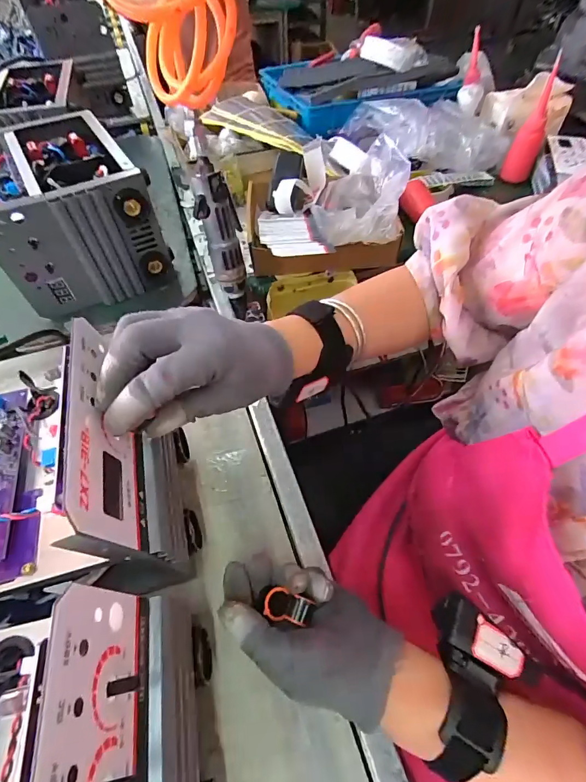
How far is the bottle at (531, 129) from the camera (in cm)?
66.2
